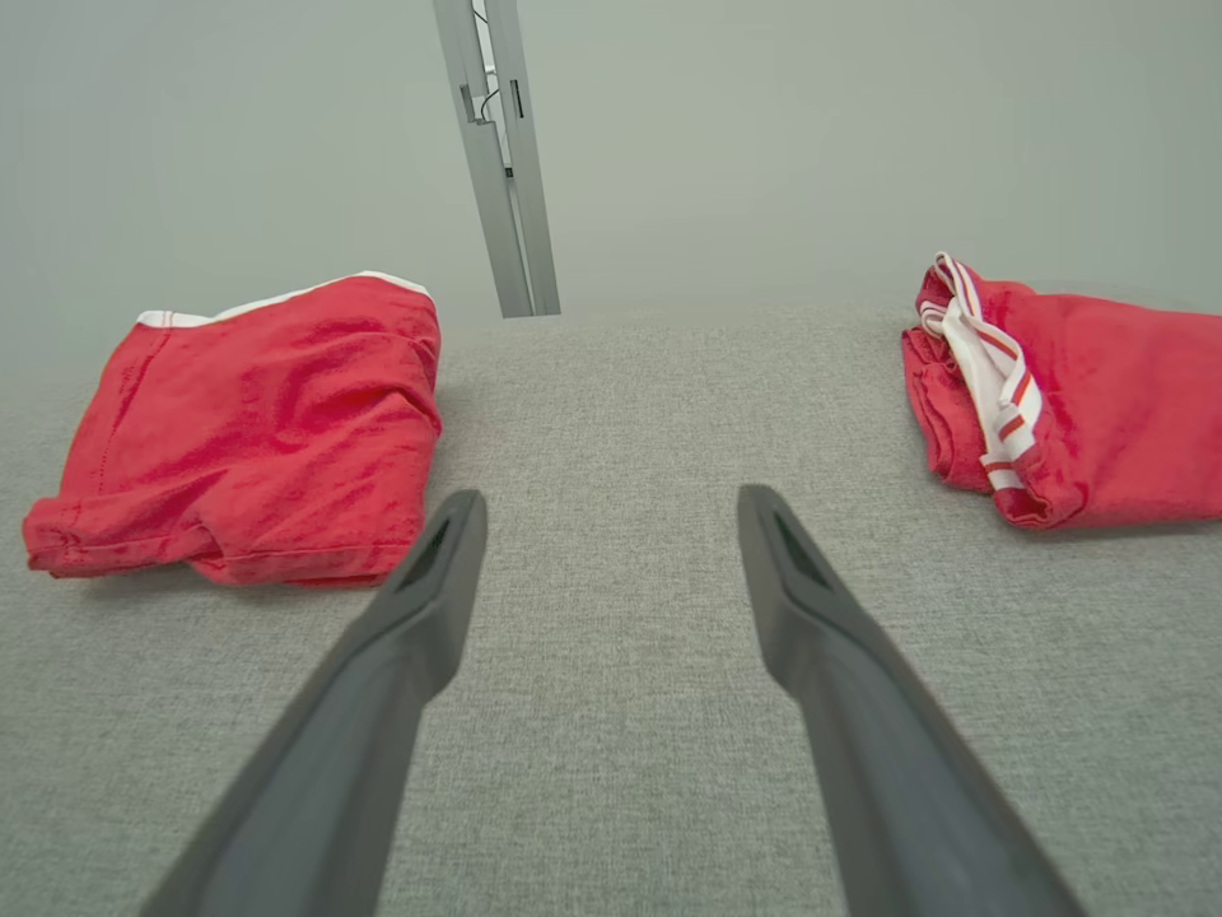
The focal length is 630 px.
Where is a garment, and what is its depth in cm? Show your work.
Position in the image: (269, 406)
Edges: (77, 429), (441, 429)
Apparent size = 441 - 77 = 364 px
Real size ≈ 16.4 cm
Distance from the camera = focal length * real size / apparent size = 630 * 16.4 / 364 = 28.4 cm
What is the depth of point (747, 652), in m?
0.206
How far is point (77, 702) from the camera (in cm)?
22.1
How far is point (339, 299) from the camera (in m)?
0.303
